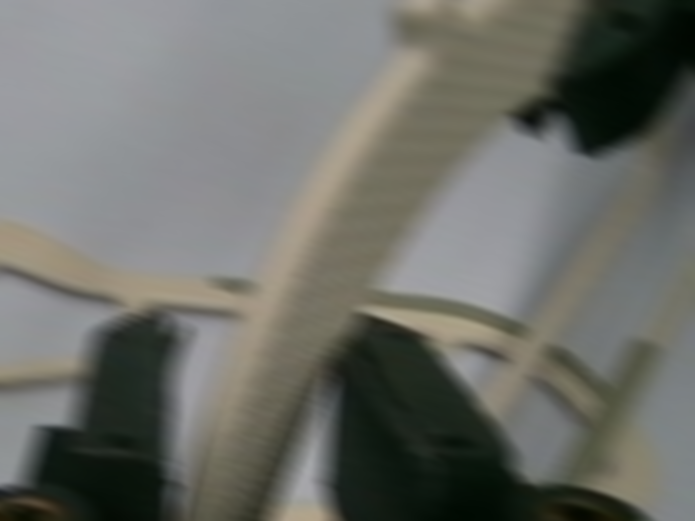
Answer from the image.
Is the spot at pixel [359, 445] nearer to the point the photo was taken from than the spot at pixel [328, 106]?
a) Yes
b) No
a)
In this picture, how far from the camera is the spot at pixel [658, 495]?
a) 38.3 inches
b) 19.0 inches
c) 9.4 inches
c)
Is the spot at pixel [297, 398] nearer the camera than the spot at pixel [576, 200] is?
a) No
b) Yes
b)
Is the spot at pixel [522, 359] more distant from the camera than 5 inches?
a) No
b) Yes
b)
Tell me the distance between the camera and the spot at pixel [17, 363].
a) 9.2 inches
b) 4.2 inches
a)
